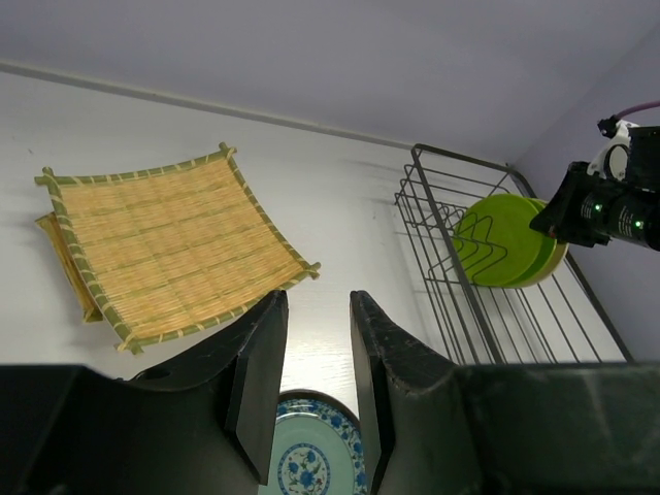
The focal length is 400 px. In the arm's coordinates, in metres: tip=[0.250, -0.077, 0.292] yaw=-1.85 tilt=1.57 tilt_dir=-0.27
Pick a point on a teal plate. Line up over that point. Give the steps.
Teal plate: at (317, 459)
Where the gripper would land: (196, 458)
Gap right in the picture ~ 0.115 m
Gap up in the picture ~ 0.010 m
Picture right, in the arm's axes = (cos(yaw), sin(yaw)) = (cos(-1.85), sin(-1.85)) = (-0.276, -0.961)
Picture up, in the arm's axes = (-sin(yaw), cos(yaw)) = (0.961, -0.276)
Move = gap right * picture right + gap up * picture up = 0.115 * (-0.276, -0.961) + 0.010 * (0.961, -0.276) = (-0.022, -0.113) m
Goal = tip + move = (0.250, -0.077) + (-0.022, -0.113) = (0.228, -0.190) m
Distance to move = sqrt((-0.022)**2 + (-0.113)**2) = 0.115 m
Already lined up (within 0.02 m)? 0.115 >= 0.02, so no
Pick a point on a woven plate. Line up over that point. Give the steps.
Woven plate: at (175, 246)
Where the gripper would land: (196, 458)
Gap right in the picture ~ -0.066 m
Gap up in the picture ~ 0.191 m
Picture right, in the arm's axes = (cos(yaw), sin(yaw)) = (cos(-1.85), sin(-1.85)) = (-0.276, -0.961)
Picture up, in the arm's axes = (-sin(yaw), cos(yaw)) = (0.961, -0.276)
Move = gap right * picture right + gap up * picture up = -0.066 * (-0.276, -0.961) + 0.191 * (0.961, -0.276) = (0.202, 0.011) m
Goal = tip + move = (0.250, -0.077) + (0.202, 0.011) = (0.452, -0.066) m
Distance to move = sqrt(0.202**2 + 0.011**2) = 0.202 m
Already lined up (within 0.02 m)? 0.202 >= 0.02, so no
